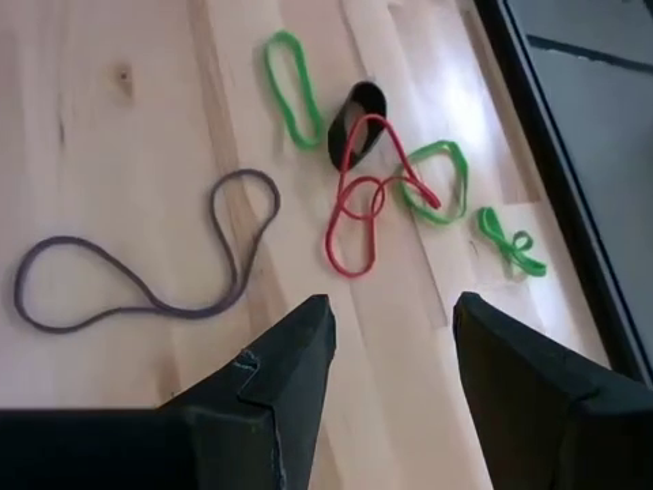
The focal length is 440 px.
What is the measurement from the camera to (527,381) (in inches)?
2.72

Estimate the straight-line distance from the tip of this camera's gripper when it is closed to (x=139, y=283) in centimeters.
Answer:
12.7

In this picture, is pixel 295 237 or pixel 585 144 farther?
pixel 585 144

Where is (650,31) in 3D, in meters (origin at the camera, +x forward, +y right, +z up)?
(2.527, 1.984, 1.302)

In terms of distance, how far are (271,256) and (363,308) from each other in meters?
0.055

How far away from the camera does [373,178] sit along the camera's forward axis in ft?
0.820

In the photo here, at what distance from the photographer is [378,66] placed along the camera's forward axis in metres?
0.292

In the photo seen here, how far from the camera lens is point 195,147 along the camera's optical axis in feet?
0.729

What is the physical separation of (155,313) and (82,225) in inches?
1.88

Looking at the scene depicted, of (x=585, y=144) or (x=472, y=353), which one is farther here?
(x=585, y=144)

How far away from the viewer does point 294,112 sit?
9.95 inches

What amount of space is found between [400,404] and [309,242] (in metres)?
0.094

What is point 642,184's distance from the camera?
194.6 centimetres

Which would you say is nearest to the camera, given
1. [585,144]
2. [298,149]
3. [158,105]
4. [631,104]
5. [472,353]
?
[472,353]

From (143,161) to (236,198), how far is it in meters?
0.044

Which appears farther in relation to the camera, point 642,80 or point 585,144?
point 642,80

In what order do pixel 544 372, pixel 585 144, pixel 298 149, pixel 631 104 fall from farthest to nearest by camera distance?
pixel 631 104 > pixel 585 144 > pixel 298 149 > pixel 544 372

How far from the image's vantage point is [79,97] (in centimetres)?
20.8

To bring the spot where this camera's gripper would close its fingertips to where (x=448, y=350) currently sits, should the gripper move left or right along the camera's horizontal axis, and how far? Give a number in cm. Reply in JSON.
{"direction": "right", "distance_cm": 4.9}

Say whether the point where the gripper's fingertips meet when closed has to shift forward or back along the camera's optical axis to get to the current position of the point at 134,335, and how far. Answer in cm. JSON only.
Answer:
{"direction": "forward", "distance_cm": 7.7}

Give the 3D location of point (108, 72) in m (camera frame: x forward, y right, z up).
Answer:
(0.216, -0.104, 0.082)

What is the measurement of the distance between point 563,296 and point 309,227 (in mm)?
188

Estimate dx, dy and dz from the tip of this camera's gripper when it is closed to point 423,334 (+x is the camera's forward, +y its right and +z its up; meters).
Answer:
(0.132, 0.035, -0.031)

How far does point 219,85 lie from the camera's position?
0.784 feet

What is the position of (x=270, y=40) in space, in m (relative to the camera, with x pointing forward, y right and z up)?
(0.262, -0.033, 0.121)

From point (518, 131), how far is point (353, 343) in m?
0.222

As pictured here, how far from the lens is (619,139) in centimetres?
198.5
